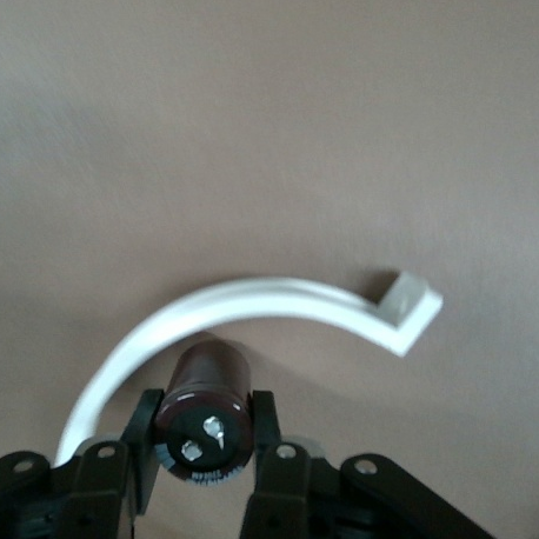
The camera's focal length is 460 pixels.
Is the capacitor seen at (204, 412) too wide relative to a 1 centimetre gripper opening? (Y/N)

Y

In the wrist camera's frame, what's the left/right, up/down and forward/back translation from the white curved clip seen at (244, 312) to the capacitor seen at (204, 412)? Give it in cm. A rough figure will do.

1 to the left, 3 down and 3 back

